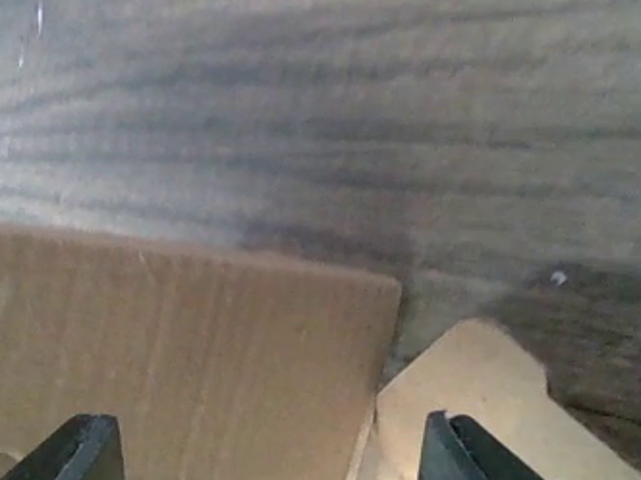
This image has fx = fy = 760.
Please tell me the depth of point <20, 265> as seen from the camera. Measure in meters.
roughly 0.098 meters

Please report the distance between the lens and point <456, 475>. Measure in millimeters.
roughly 82 millimeters

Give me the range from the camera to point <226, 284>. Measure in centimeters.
roughly 12.4 centimeters

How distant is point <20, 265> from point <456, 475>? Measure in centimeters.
roughly 6.0 centimeters

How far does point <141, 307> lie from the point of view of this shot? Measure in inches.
roughly 4.5 inches

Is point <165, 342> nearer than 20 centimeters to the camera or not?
yes

